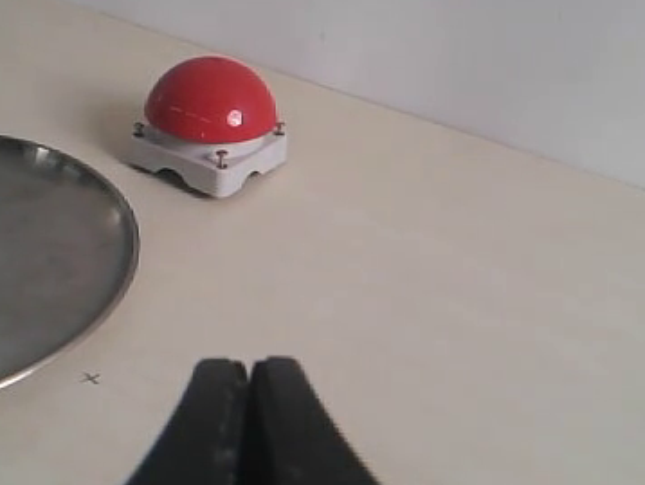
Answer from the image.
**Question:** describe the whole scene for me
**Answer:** A big red dome button on a white square base sits toward the back of a pale tabletop, near a plain light wall. A round grey metal tray or plate is partly in view at the left edge, with a small x marked on the table near it. The dark gripper fingers come in from the bottom.

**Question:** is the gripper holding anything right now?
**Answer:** No, it looks empty.

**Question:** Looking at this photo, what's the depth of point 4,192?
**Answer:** approx. 0.560 meters

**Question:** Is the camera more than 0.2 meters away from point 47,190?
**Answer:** yep

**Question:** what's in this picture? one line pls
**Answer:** A wrist-camera view of a light table with a red dome button, part of a round metal tray and the tips of a dark gripper.

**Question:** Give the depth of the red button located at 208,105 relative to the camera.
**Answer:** approx. 0.572 meters

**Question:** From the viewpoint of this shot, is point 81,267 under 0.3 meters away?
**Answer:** nope

